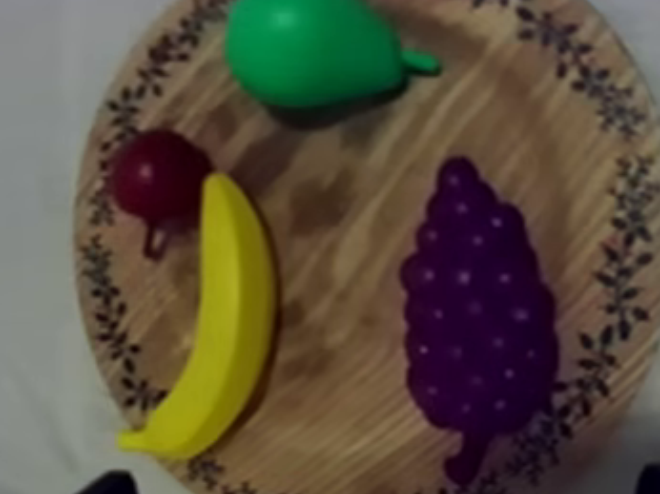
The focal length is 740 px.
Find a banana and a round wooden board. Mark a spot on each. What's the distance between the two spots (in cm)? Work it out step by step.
Banana: pixel (222, 315), depth ~ 35.3 cm
Round wooden board: pixel (340, 233), depth ~ 36.9 cm
Difference in the image plane ~ 7.0 cm
Depth difference = 36.9 - 35.3 = 1.6 cm
Distance = sqrt(difference in the image plane**2 + depth difference**2) = sqrt(7.0**2 + 1.6**2) = 7.2 cm
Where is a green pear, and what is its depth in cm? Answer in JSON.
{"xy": [308, 41], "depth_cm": 30.8}
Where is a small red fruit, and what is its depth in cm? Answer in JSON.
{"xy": [159, 176], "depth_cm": 35.6}
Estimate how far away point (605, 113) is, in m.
0.311
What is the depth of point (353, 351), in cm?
37.2
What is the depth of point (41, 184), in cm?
43.8
